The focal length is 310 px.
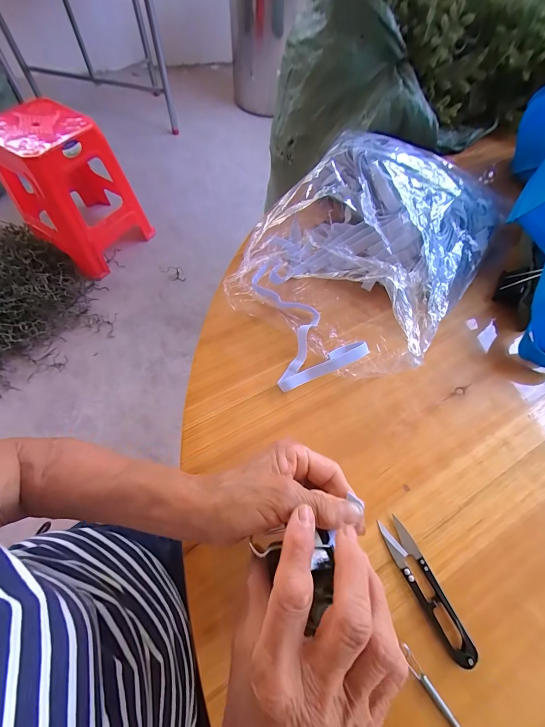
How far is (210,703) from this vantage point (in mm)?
211

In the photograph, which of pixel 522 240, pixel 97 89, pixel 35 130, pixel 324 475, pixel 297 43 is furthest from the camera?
pixel 97 89

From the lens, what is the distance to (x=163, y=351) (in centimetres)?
117.9

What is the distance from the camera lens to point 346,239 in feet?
1.229

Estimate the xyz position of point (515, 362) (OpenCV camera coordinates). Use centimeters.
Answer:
(27.5, -0.1, 35.2)

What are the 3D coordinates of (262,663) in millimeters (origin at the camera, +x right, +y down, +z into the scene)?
(-5, 142, 147)

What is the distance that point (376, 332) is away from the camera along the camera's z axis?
0.360 metres

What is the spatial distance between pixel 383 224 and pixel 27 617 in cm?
44.1

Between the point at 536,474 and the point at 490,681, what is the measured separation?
17.1cm

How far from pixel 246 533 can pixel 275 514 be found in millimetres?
21

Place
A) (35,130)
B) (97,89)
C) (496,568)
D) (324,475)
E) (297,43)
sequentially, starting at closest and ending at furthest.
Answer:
(324,475), (496,568), (297,43), (35,130), (97,89)

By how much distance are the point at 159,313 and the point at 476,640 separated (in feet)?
4.153

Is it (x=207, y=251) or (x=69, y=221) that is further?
(x=207, y=251)

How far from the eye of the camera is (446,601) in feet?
0.793

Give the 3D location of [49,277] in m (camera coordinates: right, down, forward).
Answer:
(-0.893, -0.344, 1.244)

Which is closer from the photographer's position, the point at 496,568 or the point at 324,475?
the point at 324,475

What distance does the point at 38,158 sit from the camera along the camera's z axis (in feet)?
3.501

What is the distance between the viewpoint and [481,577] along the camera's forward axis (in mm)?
255

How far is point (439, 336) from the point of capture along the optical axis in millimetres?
361

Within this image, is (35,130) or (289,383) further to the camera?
(35,130)

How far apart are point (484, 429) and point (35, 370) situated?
132.3cm

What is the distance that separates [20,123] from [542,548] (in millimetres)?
1787

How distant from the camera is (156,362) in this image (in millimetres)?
1165
